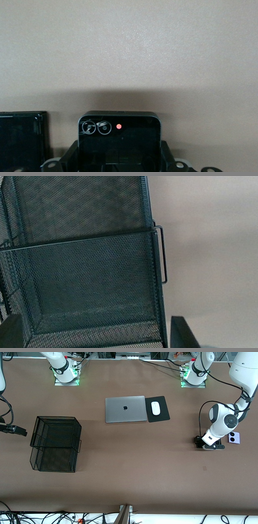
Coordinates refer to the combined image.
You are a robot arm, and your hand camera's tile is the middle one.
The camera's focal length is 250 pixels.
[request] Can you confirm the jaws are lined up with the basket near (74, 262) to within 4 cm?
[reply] No
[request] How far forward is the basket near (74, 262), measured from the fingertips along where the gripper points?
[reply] 0.348 m
